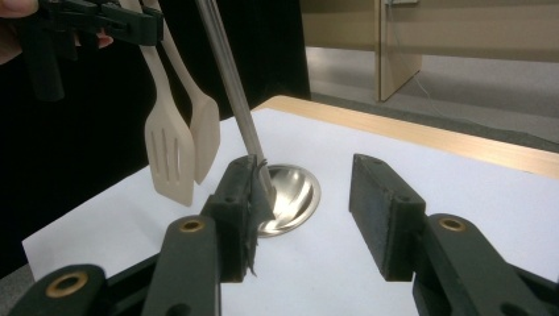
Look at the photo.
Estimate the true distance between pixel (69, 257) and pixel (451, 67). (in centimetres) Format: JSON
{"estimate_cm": 247.1}
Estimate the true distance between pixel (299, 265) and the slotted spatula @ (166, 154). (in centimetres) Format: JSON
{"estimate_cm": 19.0}
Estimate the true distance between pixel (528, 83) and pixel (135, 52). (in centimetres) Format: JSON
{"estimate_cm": 218.2}
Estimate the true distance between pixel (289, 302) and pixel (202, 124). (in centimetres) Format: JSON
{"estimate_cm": 22.0}
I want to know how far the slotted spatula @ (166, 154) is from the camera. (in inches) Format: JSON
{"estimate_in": 11.2}
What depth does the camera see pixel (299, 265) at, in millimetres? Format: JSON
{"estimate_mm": 326}
